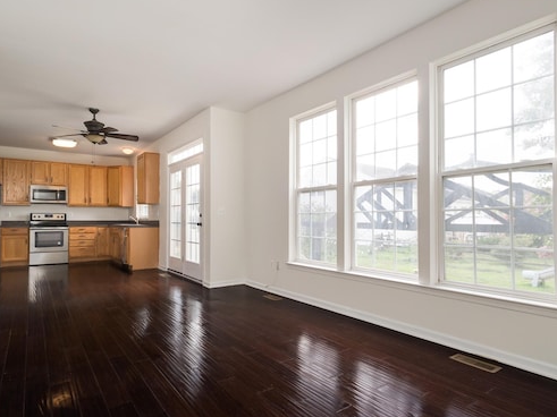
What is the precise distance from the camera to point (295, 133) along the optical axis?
4592mm

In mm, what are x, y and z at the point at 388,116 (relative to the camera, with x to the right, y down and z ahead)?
(1106, -940, 3509)

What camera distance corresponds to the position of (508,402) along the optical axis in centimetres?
202

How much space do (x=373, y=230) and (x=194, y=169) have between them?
3340 mm

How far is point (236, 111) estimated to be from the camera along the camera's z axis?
5299 millimetres

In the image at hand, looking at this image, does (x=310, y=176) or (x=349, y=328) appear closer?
(x=349, y=328)

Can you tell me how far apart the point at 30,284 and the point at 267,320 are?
13.5 ft

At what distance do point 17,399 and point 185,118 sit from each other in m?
4.62

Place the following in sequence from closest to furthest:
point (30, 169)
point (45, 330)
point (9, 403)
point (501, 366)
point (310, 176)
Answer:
point (9, 403), point (501, 366), point (45, 330), point (310, 176), point (30, 169)

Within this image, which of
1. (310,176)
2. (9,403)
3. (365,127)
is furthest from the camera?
(310,176)

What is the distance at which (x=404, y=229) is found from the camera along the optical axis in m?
3.32

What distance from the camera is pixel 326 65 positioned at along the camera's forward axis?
12.6 feet

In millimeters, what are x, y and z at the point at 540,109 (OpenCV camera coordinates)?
(1871, -711, 2564)

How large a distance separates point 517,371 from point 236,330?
7.19ft

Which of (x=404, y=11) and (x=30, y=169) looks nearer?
(x=404, y=11)

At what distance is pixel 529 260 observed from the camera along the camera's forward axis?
2.58 metres

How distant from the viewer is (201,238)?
17.2 ft

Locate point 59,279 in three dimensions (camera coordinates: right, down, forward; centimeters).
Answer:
(-381, 123, 545)

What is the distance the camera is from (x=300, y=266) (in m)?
4.31

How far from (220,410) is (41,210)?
8.02 metres

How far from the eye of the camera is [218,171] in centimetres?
510

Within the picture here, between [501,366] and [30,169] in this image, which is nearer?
[501,366]

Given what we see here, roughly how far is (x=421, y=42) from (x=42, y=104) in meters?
5.02
